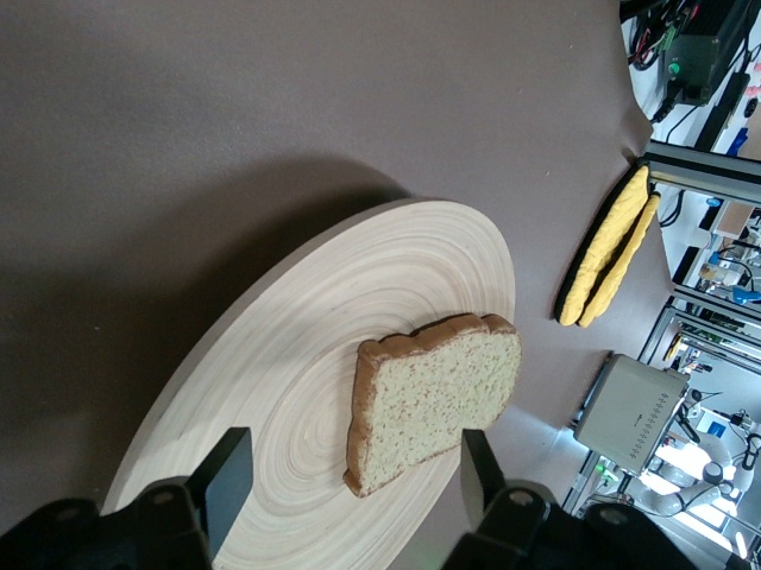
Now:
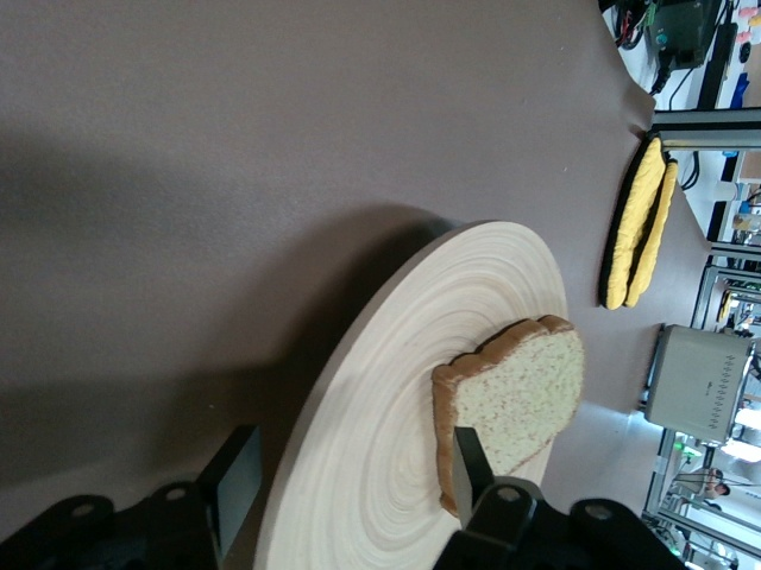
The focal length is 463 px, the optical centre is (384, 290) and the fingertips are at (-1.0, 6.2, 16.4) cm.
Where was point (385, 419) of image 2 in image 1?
[297, 383]
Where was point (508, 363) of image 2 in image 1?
[440, 353]
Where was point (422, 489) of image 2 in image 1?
[326, 461]
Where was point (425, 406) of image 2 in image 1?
[344, 379]
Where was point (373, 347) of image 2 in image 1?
[292, 302]
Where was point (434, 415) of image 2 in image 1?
[353, 389]
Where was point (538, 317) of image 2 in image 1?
[482, 314]
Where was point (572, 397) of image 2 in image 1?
[499, 400]
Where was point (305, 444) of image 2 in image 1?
[187, 388]
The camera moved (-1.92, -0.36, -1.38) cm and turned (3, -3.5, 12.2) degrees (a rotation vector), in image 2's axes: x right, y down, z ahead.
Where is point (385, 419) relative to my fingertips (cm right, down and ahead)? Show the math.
Match in image 1: (297, 383)
Lens distortion: small
With the camera's turn undone = (297, 383) rotated by (-3, 3.5, -12.2) degrees = (349, 421)
Parallax in x = 349 - 385 = -36 px
Pixels from centre = 349 - 384 = -35 px
Depth = (focal length * move right - pixels from centre * move ahead) / parallax = (463 * (-1.92) - (-35) * (-1.38)) / (-36) = (-888.96 - 48.3) / (-36) = -937.26 / (-36) = 26.0 cm
Right of the camera = (x - centre x) * depth / focal length = (385 - 384) * 26.0 / 463 = 0.1 cm
Down from the camera = (y - centre y) * depth / focal length = (419 - 290) * 26.0 / 463 = 7.2 cm
From the fingertips = (right, down, depth) - fingertips = (0.1, 7.2, 26.0) - (-1.0, 6.2, 16.4) = (1.1, 1.0, 9.6) cm
If I closed now, would that point be between the fingertips? no
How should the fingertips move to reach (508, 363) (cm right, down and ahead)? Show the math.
Match in image 1: (440, 353)
Lens distortion: small
With the camera's turn undone = (440, 353) rotated by (-3, 3.5, -12.2) degrees = (484, 362)
Parallax in x = 484 - 508 = -24 px
Pixels from centre = 484 - 384 = 100 px
Depth = (focal length * move right - pixels from centre * move ahead) / parallax = (463 * (-1.92) - 100 * (-1.38)) / (-24) = (-888.96 - (-138)) / (-24) = -750.96 / (-24) = 31.3 cm
Right of the camera = (x - centre x) * depth / focal length = (508 - 384) * 31.3 / 463 = 8.4 cm
Down from the camera = (y - centre y) * depth / focal length = (363 - 290) * 31.3 / 463 = 4.9 cm
From the fingertips = (right, down, depth) - fingertips = (8.4, 4.9, 31.3) - (-1.0, 6.2, 16.4) = (9.4, -1.3, 14.9) cm
If I closed now, would that point be between the fingertips? no
